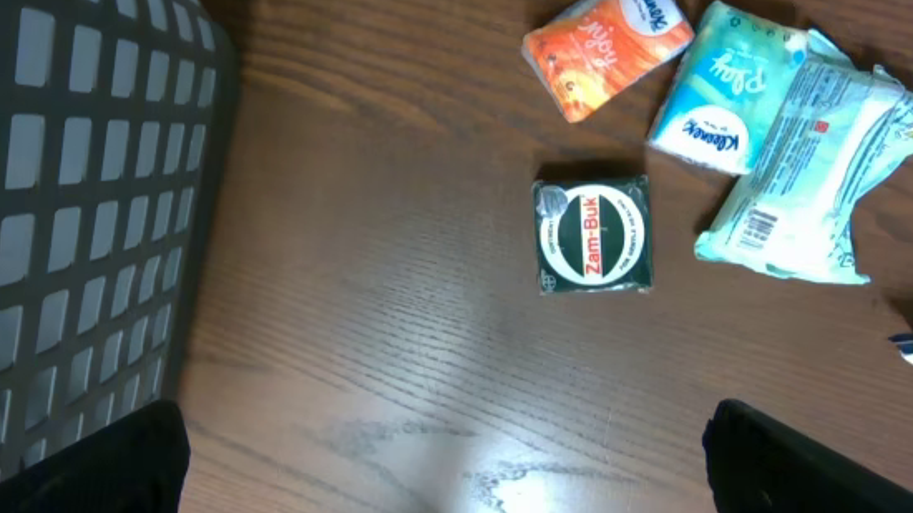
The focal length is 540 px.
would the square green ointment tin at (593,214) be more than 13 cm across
No.
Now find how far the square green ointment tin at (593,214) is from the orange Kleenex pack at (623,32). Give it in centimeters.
9.4 cm.
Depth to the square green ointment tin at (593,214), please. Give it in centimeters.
29.3 cm.
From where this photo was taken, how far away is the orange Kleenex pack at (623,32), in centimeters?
26.8 cm.
